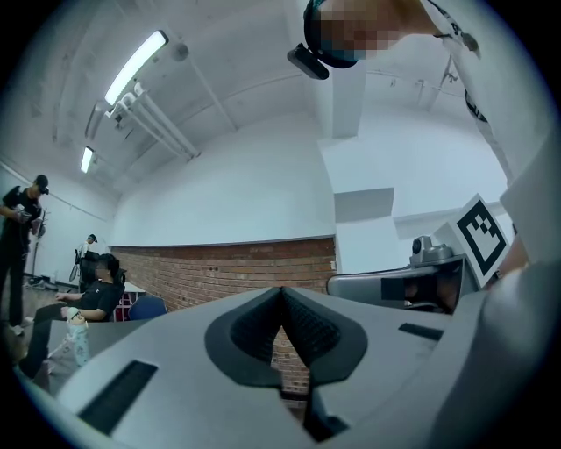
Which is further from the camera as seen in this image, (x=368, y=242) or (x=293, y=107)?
(x=293, y=107)

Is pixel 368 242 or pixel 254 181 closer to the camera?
pixel 368 242

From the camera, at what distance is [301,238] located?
3.383 feet

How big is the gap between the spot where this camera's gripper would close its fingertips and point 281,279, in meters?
1.04

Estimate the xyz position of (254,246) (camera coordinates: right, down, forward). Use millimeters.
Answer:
(-246, 231, 1208)

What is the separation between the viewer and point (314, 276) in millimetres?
1017

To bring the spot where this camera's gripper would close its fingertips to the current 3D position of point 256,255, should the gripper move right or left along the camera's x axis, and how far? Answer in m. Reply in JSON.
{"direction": "left", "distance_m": 0.233}

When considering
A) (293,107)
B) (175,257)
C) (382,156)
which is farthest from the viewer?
(293,107)

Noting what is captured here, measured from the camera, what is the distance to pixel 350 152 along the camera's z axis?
2.937ft

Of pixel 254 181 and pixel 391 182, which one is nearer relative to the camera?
pixel 391 182

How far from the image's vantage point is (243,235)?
3.660 feet

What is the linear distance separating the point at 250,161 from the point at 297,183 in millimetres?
655

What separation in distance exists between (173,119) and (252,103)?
1319 mm

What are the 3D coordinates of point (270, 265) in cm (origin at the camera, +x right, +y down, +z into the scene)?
(-9.3, 37.7, 112.0)

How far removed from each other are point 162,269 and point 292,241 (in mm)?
1810

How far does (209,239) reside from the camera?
1188 millimetres

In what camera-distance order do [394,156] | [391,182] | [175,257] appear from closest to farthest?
[391,182], [394,156], [175,257]

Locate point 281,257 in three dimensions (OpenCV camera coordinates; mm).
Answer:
(7, 306, 1123)

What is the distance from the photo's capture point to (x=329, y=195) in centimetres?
105.8

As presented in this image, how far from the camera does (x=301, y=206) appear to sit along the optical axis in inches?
42.60

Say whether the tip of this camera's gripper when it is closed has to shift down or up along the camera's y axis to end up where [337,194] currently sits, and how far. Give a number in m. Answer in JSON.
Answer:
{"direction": "up", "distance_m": 0.233}

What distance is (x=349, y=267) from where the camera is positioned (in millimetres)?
799

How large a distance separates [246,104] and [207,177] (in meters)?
1.17

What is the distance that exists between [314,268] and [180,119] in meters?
2.77

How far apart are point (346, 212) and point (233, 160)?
141.0 centimetres

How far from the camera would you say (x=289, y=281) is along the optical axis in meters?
1.04

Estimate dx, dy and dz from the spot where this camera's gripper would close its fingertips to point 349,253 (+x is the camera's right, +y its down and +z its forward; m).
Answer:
(0.455, 0.156, 0.719)
